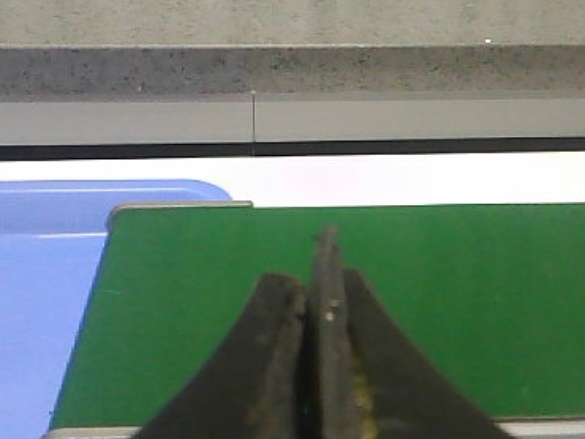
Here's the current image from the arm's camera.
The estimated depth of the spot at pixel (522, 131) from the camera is 60.4cm.
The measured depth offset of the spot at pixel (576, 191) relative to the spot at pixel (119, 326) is 21.1cm.
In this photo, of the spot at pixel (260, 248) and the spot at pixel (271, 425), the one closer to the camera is the spot at pixel (271, 425).
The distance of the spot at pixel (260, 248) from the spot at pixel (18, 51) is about 26.8cm.
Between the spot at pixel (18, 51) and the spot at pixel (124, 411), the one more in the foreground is the spot at pixel (124, 411).
